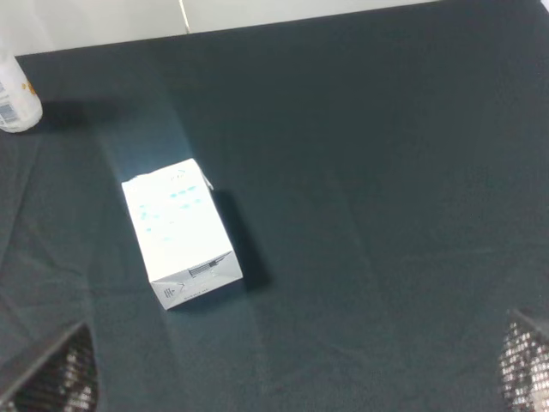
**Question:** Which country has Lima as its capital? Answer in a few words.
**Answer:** Peru

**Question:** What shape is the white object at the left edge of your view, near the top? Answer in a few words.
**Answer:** Roughly cylindrical

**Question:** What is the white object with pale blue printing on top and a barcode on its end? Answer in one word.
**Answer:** Box

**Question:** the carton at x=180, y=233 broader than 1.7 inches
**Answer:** yes

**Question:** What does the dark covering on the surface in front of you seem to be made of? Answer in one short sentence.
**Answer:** It seems to be made of fabric.

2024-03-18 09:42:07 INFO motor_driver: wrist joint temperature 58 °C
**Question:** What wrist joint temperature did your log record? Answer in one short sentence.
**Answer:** The log recorded a wrist joint temperature of 58 °C.

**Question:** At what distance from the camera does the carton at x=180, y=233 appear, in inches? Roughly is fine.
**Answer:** 15 inches

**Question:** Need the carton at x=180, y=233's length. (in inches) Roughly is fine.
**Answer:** 4 inches

